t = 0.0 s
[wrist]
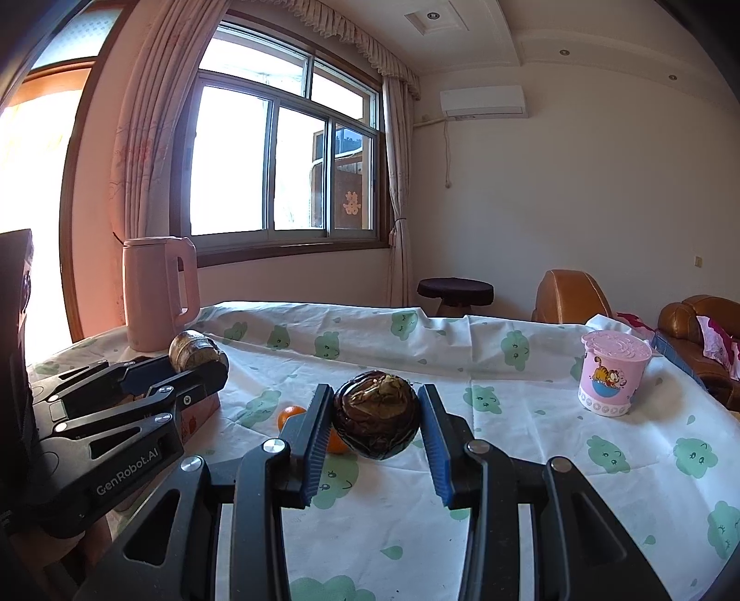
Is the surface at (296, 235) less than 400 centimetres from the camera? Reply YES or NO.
YES
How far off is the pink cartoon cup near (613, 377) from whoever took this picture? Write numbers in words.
Twenty-three centimetres
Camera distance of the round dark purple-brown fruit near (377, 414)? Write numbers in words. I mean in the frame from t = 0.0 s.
Ten centimetres
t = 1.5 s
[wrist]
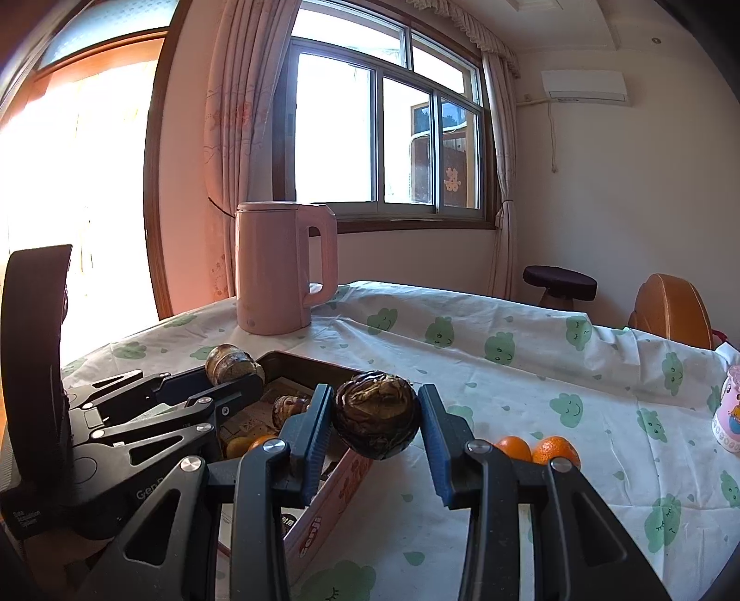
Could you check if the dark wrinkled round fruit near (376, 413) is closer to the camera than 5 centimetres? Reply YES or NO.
NO
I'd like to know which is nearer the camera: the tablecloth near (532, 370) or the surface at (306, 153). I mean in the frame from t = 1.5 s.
The tablecloth near (532, 370)
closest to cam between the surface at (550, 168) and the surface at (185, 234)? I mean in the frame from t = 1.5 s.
The surface at (185, 234)
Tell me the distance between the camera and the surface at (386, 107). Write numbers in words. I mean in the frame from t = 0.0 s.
One hundred ninety-five centimetres
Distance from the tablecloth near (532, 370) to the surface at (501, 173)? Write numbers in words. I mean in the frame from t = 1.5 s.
Two hundred fourteen centimetres
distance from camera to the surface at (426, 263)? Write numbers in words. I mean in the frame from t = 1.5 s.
One hundred seventy-four centimetres
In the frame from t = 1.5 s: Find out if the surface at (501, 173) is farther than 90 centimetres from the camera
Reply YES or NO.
YES
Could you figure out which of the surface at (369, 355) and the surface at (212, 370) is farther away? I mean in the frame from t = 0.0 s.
The surface at (369, 355)
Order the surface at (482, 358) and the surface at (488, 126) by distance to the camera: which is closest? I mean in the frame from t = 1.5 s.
The surface at (482, 358)
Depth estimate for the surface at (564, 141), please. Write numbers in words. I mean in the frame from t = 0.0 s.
One hundred sixty-three centimetres
